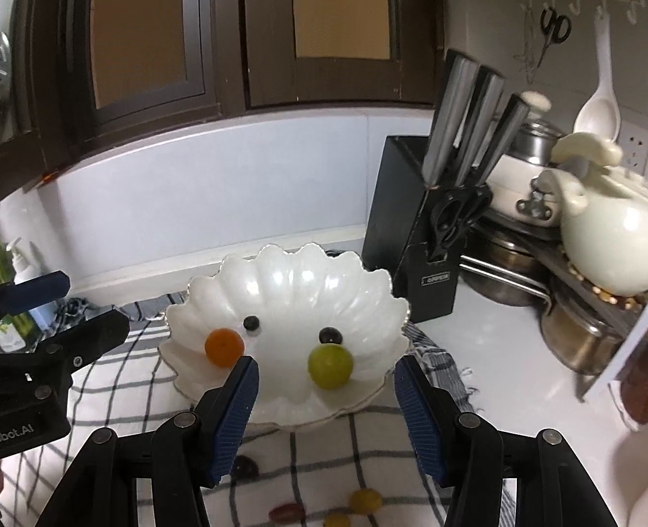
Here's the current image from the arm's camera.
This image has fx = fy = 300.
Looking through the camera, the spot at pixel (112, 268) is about 0.425 m away.
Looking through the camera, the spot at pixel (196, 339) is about 0.338 m away.
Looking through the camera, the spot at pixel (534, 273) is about 0.353 m away.
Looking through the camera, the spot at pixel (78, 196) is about 0.344 m away.
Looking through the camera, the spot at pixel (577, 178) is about 0.203 m away.
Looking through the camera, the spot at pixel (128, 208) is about 0.385 m away.
